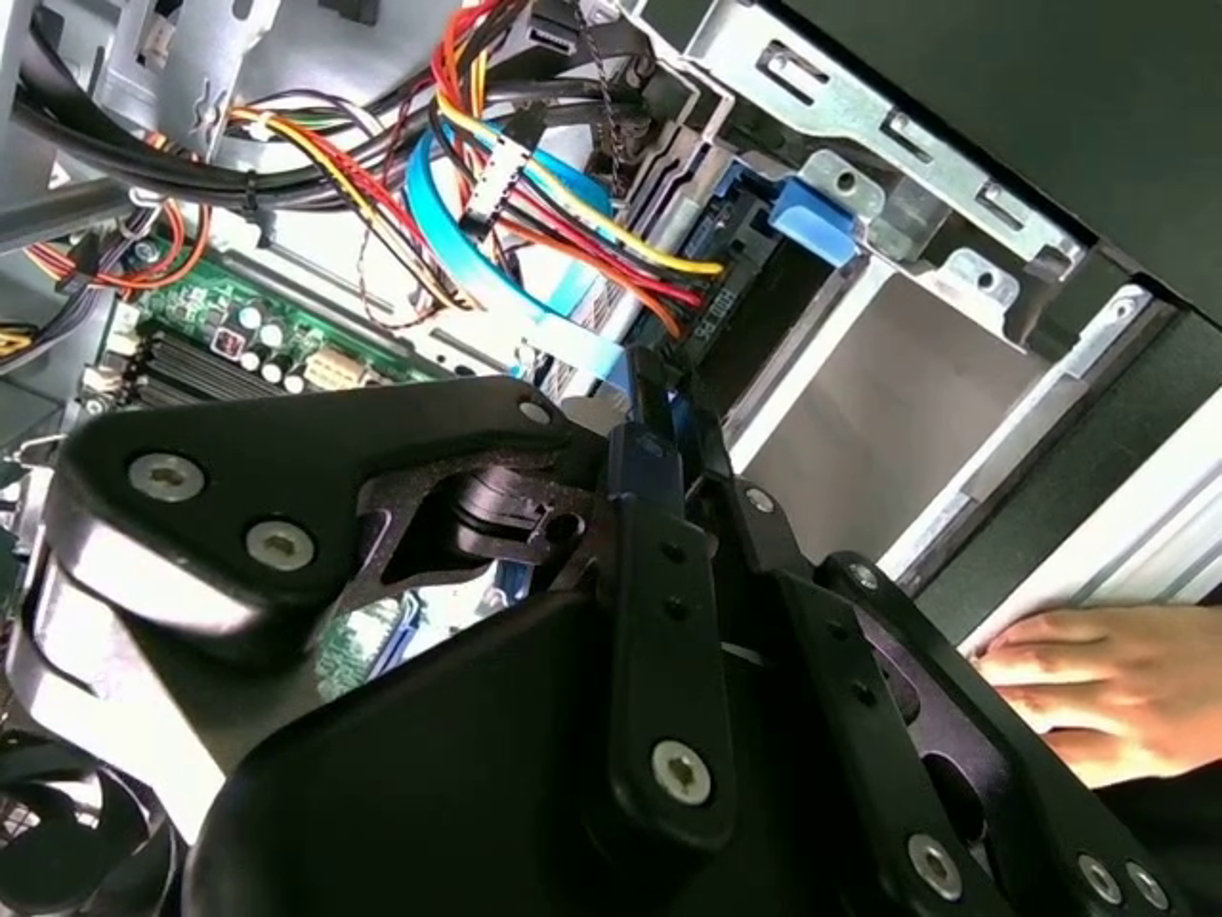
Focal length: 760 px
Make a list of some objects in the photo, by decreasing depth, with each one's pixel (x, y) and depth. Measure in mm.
- green circuit board: [352, 644]; 367 mm
- green circuit board: [209, 302]; 289 mm
- blue ribbon cable: [581, 348]; 158 mm
- blue plastic latch: [800, 214]; 139 mm

